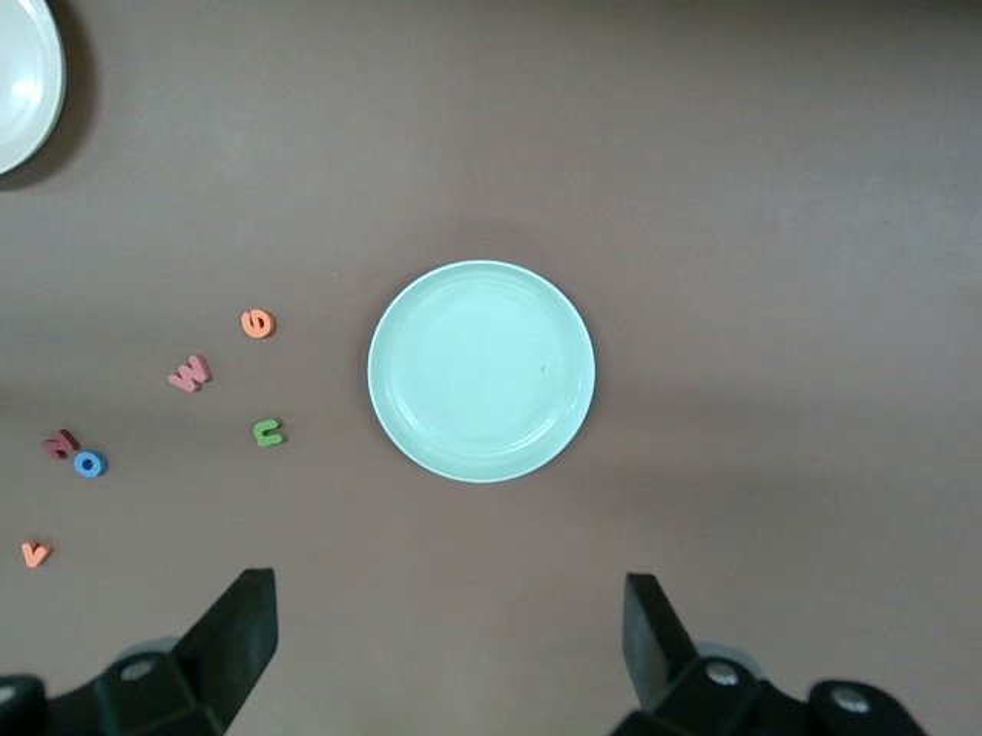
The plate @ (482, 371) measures 7.8 inches across.
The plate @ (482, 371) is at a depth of 21.3 inches.
